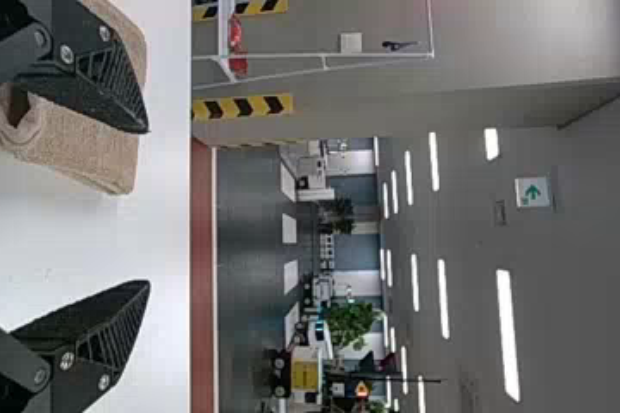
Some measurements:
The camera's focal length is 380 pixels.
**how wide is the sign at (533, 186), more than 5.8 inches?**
yep

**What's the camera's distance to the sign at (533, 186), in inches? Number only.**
111.6

